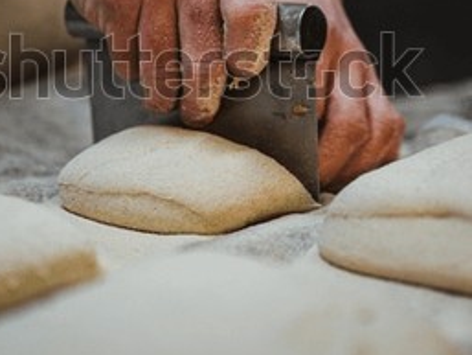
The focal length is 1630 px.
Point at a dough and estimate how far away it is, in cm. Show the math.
Position in the image: (179, 183)
Edges: (59, 175), (305, 190)
Size in pixels = √((305 − 59)² + (190 − 175)²) = 246 px
Real size ≈ 14.2 cm
Depth = focal length × real size ÷ size in pixels = 1630 × 14.2 ÷ 246 = 94.1 cm
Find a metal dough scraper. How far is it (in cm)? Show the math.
Position in the image: (243, 100)
Edges: (89, 83), (314, 100)
Size in pixels = √((314 − 89)² + (100 − 83)²) = 226 px
Real size ≈ 13.4 cm
Depth = focal length × real size ÷ size in pixels = 1630 × 13.4 ÷ 226 = 96.6 cm
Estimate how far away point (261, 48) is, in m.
0.933
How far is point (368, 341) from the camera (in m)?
0.726
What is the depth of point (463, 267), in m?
0.818
